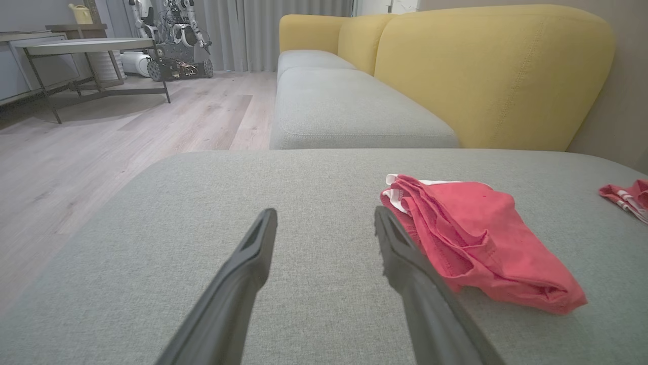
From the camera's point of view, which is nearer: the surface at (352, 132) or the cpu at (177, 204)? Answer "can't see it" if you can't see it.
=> can't see it
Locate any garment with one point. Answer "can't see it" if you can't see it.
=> (471, 232)
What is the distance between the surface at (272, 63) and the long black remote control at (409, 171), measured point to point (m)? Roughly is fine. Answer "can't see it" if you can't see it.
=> can't see it
